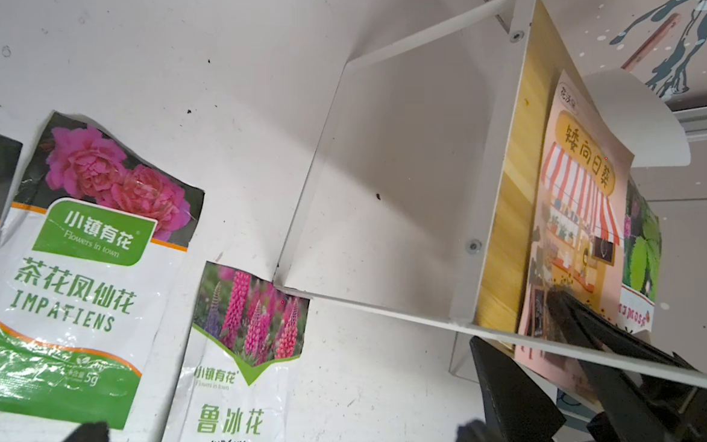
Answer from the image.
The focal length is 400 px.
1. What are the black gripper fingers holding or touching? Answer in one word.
Packet
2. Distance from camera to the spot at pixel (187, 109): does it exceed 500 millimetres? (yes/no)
No.
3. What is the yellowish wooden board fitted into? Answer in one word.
Rack
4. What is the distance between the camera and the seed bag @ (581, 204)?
304 millimetres.
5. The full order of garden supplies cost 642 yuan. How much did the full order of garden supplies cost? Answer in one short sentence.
The order cost 642 yuan.
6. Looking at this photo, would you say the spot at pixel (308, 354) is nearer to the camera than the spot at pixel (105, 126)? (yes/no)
No.
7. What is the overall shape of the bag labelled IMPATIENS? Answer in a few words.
A flat rectangle
